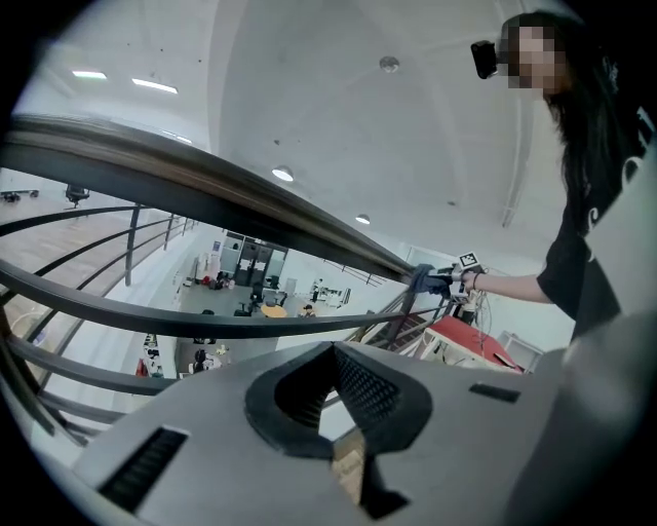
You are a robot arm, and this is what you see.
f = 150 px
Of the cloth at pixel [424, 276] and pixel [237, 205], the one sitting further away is the cloth at pixel [424, 276].
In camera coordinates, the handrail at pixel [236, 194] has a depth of seven inches.
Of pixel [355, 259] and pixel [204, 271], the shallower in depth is pixel [355, 259].
